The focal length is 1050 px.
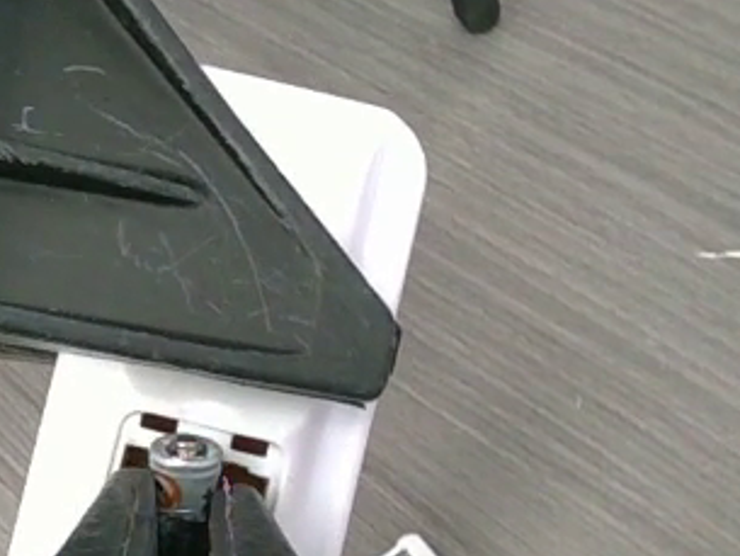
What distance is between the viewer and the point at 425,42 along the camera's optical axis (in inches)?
18.85

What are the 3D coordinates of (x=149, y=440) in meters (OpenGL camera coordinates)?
(-0.032, -0.023, -0.147)

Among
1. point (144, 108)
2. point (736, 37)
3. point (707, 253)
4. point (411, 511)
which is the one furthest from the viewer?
point (736, 37)

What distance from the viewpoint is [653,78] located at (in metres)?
0.450

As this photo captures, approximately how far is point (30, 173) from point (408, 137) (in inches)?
2.31

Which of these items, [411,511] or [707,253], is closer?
[411,511]

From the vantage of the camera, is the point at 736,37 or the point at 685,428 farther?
the point at 736,37

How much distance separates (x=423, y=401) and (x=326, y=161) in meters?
0.238

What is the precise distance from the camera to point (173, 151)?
145 mm

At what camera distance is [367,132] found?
6.42 inches

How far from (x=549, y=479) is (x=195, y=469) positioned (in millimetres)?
249

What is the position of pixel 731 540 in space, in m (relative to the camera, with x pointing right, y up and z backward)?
(0.114, -0.085, -0.350)

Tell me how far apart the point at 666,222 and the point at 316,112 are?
27.8 centimetres

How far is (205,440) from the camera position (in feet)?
0.479

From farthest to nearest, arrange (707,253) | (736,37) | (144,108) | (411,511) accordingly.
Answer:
(736,37) > (707,253) > (411,511) > (144,108)

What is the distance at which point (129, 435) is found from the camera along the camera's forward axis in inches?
5.80

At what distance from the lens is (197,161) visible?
145 millimetres

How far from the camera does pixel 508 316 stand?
1.320 feet

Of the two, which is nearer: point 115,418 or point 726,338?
point 115,418

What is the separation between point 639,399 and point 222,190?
0.265m

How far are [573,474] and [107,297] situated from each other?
0.850 ft

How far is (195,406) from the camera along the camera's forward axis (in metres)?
0.149

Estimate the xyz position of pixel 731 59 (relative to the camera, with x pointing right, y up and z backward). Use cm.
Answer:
(13.9, 8.4, -45.0)
